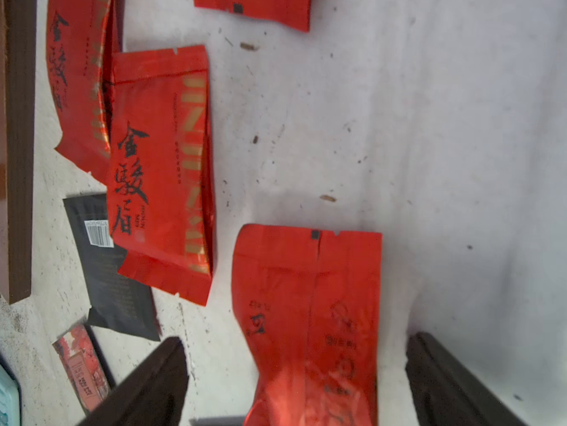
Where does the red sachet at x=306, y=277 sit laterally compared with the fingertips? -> right by 0.3 centimetres
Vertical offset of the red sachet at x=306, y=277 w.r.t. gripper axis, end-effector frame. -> up by 2.1 centimetres
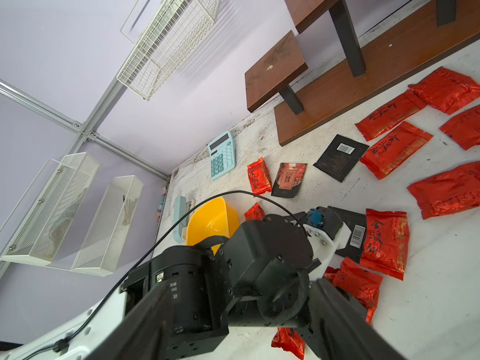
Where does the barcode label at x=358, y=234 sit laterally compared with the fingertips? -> right by 20.6 centimetres
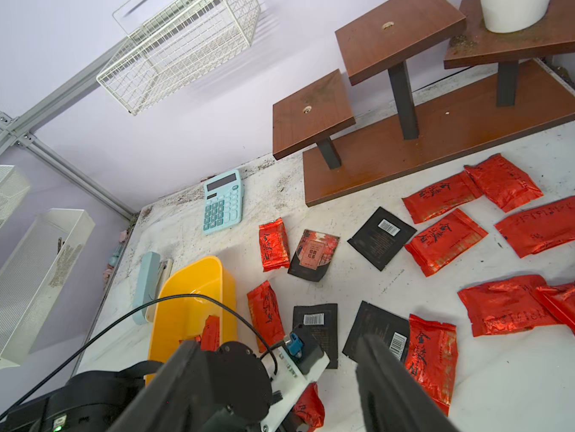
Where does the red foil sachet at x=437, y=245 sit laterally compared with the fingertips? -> right by 23.6 centimetres
